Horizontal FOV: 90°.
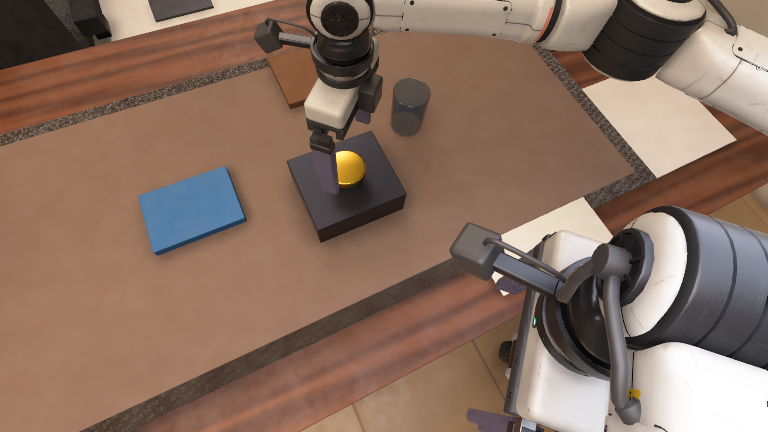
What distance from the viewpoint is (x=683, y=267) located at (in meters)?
0.139

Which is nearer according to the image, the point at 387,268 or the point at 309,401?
the point at 309,401

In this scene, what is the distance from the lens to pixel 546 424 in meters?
0.227

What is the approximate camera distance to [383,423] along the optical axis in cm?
127.5

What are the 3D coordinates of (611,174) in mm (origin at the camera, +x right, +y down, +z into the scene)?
(473, -86, 794)

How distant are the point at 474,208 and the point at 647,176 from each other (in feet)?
1.265

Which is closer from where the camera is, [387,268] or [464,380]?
[387,268]

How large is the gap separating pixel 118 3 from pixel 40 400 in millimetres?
1190

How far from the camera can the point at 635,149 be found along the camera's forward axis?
82.8 cm

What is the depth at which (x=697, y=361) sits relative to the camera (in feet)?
0.437

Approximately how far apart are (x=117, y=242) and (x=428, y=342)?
568 millimetres

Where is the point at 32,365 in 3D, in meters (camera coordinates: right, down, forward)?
(-0.537, 0.228, 0.584)

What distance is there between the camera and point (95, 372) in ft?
1.922

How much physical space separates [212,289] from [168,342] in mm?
101

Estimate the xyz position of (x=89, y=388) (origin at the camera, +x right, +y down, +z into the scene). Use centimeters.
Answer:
(-44.4, 26.0, 57.7)

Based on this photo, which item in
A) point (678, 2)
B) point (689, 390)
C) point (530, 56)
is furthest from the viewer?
point (530, 56)

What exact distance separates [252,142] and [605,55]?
622mm

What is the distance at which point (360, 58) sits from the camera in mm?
408

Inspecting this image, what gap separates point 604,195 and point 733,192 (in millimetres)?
299

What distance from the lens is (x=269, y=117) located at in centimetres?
79.8

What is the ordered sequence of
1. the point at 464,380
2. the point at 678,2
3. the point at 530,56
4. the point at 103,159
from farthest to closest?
the point at 464,380, the point at 530,56, the point at 103,159, the point at 678,2

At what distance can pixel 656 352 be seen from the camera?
142 mm

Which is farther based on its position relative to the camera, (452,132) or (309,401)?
(452,132)
